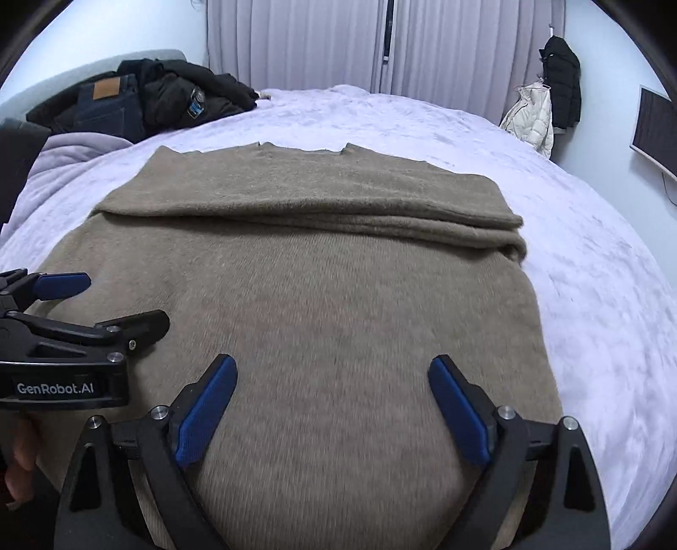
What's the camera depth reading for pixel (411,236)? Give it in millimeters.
158 millimetres
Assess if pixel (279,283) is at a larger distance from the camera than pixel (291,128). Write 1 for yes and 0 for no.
0
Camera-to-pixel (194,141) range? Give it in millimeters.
412 millimetres
